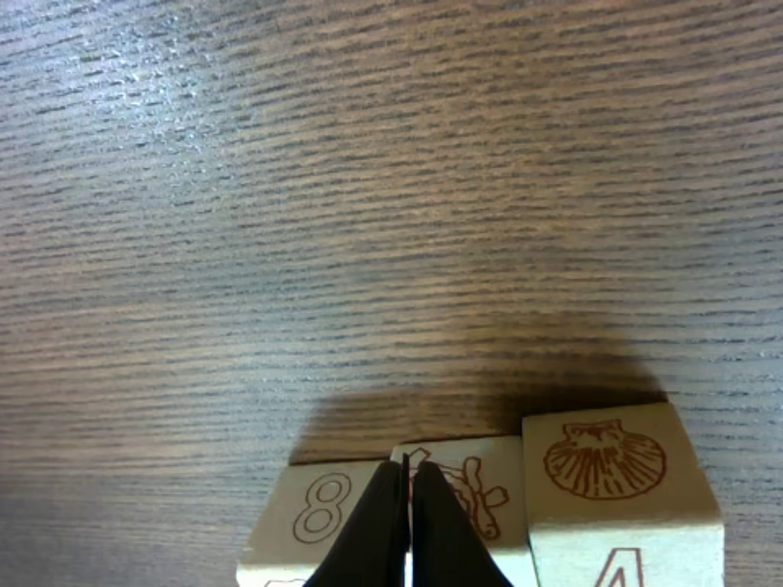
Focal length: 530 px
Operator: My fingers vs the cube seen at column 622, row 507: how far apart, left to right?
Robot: 3.5 cm to the right
